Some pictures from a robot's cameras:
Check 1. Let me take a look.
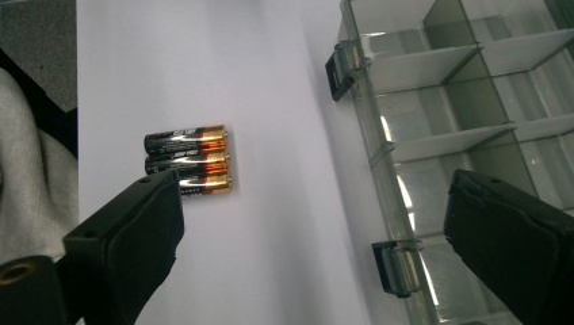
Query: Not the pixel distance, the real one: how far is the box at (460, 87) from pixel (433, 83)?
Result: It's about 18 millimetres.
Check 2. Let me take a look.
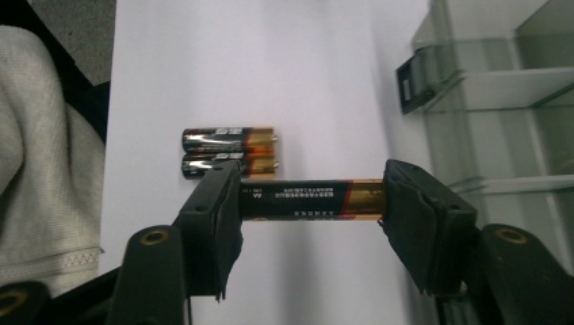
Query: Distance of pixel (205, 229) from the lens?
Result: Close to 64 millimetres.
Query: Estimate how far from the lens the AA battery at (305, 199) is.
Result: 83 millimetres, roughly.
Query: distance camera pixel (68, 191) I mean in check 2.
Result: Somewhere near 186 millimetres.
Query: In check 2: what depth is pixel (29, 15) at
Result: Maybe 337 millimetres.
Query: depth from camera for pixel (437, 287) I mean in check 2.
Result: Its depth is about 67 millimetres.
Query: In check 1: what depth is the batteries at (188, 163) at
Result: The batteries at (188, 163) sits about 174 millimetres away.
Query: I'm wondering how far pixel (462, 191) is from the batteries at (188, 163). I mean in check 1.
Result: Approximately 141 millimetres.
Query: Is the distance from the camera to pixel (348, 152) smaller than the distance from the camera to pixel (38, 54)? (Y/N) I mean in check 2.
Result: Y
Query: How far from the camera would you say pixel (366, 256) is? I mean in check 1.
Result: Pixel (366, 256) sits about 173 millimetres away.
